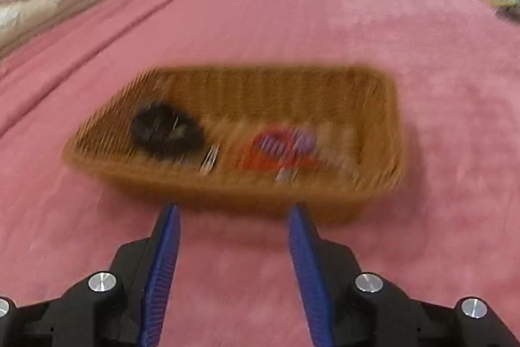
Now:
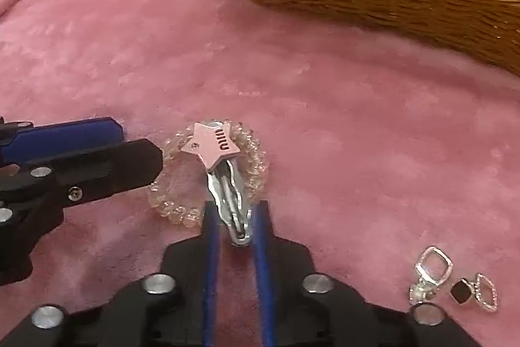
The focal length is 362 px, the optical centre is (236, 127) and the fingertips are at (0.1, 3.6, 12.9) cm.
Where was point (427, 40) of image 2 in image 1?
[234, 212]
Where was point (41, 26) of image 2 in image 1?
out of view
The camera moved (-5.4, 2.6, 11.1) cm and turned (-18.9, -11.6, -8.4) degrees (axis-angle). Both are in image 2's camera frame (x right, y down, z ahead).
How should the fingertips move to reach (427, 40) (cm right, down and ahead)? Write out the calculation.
Match in image 1: (234, 212)
Lens distortion: too large to triangulate
Depth by eye ~ 18.6 cm
Right of the camera ~ 11.2 cm
Down from the camera ~ -5.1 cm
From the fingertips = (right, down, depth) - fingertips = (11.2, -5.1, 18.6) - (0.1, 3.6, 12.9) = (11.1, -8.7, 5.7) cm
If I closed now, would that point be between the fingertips? no
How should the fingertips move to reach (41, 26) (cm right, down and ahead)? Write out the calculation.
Match in image 1: out of view, so can't triangulate
Depth by eye ~ 28.3 cm
Right of the camera ~ -17.6 cm
Down from the camera ~ -9.2 cm
From the fingertips = (right, down, depth) - fingertips = (-17.6, -9.2, 28.3) - (0.1, 3.6, 12.9) = (-17.7, -12.8, 15.4) cm
If I closed now, would that point be between the fingertips? no
